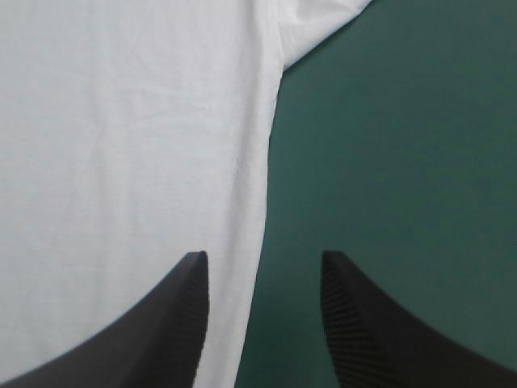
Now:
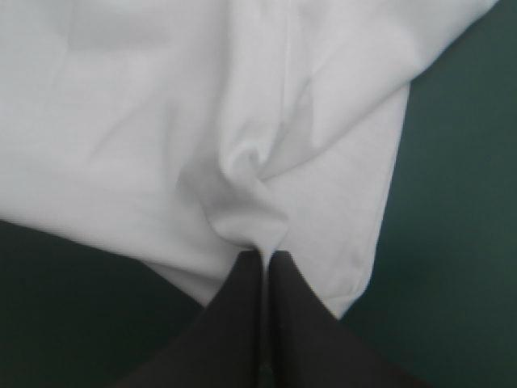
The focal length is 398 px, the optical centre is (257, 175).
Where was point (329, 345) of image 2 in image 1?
on the gripper
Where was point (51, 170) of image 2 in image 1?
out of view
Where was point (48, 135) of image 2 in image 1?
out of view
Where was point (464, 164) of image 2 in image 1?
out of view
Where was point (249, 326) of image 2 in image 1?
on the gripper
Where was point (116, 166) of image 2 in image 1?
out of view
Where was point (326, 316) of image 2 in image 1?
on the gripper
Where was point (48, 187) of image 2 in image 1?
out of view
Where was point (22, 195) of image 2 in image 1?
out of view
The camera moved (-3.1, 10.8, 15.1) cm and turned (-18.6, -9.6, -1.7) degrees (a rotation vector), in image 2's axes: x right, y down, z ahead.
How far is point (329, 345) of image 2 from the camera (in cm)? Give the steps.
Match in image 1: it moves with the camera, so can't triangulate
Estimated depth ≈ 7.1 cm
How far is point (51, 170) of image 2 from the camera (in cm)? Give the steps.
Match in image 1: out of view, so can't triangulate
Estimated depth ≈ 14.1 cm
